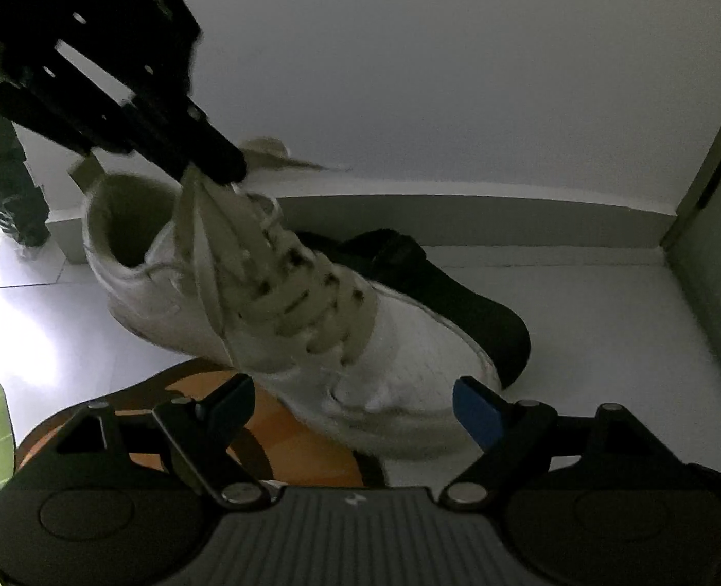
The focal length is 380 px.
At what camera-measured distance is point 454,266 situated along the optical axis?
0.443m

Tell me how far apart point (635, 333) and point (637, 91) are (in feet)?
1.012

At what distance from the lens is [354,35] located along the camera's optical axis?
0.910 feet

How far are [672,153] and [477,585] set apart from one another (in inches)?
22.39

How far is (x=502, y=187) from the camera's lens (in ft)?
1.323

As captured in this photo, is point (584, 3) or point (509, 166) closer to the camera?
point (584, 3)

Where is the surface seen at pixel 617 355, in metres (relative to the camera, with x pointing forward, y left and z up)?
(0.393, -0.317, -0.077)

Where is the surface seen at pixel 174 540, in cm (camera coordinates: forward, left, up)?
(4.2, 2.7, -3.6)

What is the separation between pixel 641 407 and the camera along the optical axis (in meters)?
0.346

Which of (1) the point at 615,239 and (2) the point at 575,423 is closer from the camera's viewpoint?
(2) the point at 575,423

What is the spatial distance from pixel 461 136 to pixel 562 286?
0.796ft

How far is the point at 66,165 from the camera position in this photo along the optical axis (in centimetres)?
32.0

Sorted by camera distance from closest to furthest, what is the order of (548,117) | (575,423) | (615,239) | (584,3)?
(575,423) → (584,3) → (548,117) → (615,239)

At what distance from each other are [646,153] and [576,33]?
0.667 ft

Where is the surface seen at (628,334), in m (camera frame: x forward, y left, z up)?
(0.412, -0.352, -0.055)

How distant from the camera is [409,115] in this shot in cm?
34.1

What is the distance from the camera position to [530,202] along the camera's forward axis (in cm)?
40.9

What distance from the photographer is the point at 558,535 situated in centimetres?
4.2

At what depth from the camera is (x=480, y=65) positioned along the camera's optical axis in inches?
11.88

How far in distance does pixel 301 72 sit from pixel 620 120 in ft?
1.181

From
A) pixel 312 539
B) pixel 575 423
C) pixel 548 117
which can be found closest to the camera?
pixel 312 539

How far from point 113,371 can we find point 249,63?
0.330 metres
